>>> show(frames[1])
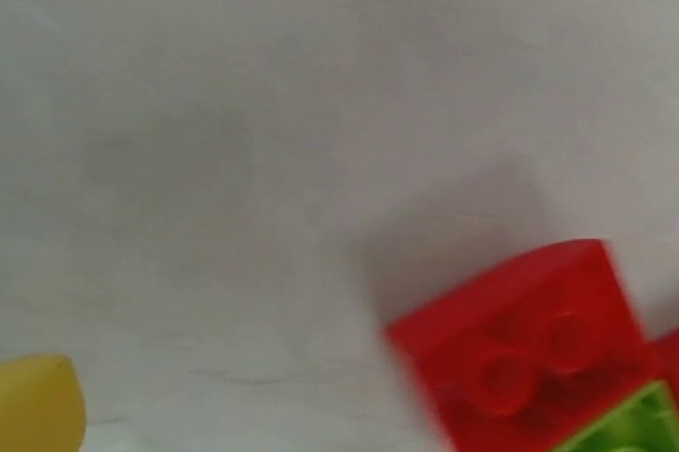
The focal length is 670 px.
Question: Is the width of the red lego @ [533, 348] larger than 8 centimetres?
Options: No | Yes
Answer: No

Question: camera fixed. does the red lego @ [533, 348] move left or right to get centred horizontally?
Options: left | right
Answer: left

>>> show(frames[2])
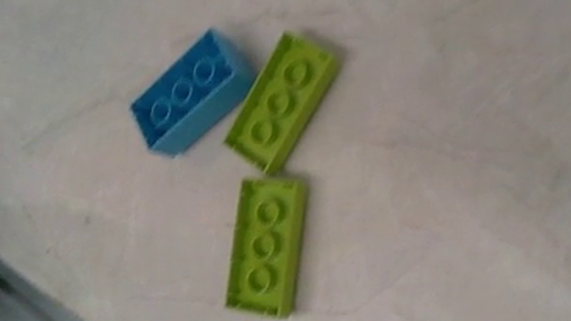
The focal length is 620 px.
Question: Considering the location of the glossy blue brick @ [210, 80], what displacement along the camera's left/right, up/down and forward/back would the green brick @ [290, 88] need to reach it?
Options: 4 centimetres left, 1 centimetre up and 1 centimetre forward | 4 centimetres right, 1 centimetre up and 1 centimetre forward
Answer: 4 centimetres left, 1 centimetre up and 1 centimetre forward

